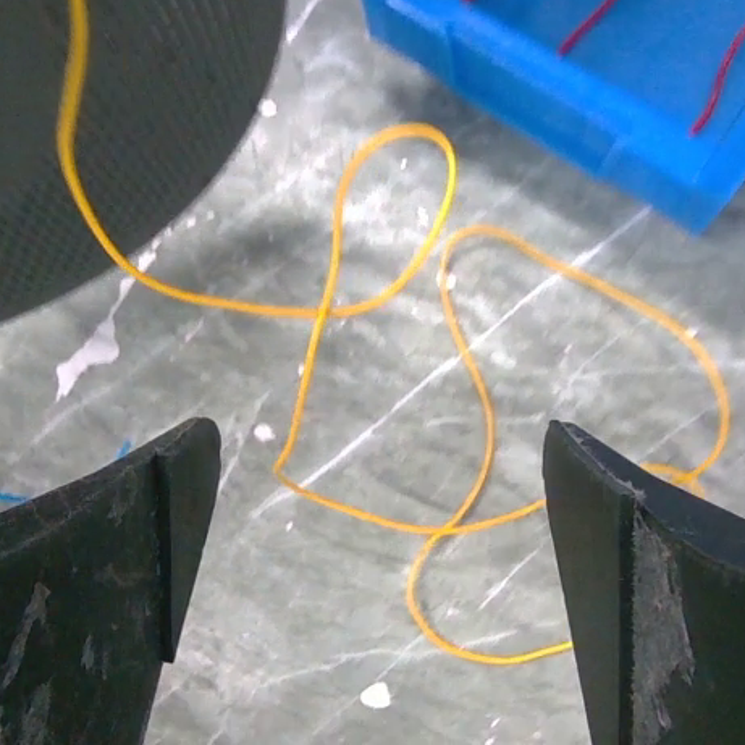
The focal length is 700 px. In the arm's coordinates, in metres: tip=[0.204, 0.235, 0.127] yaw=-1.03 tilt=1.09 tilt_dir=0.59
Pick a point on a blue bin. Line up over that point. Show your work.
Blue bin: at (606, 102)
Spot straight below the gripper: (424, 472)
Error right in the image ≈ 0.066 m
Error up in the image ≈ 0.119 m
Image right, in the arm's axes = (cos(yaw), sin(yaw)) = (cos(-1.03), sin(-1.03)) = (0.515, -0.857)
Image up, in the arm's axes = (-sin(yaw), cos(yaw)) = (0.857, 0.515)
Move = error right * image right + error up * image up = 0.066 * (0.515, -0.857) + 0.119 * (0.857, 0.515) = (0.136, 0.005) m
New position = tip + move = (0.204, 0.235) + (0.136, 0.005) = (0.340, 0.240) m
Distance to move = sqrt(0.136^2 + 0.005^2) = 0.136 m
Lined up before the move (within 0.02 m)? 0.136 >= 0.02, so no
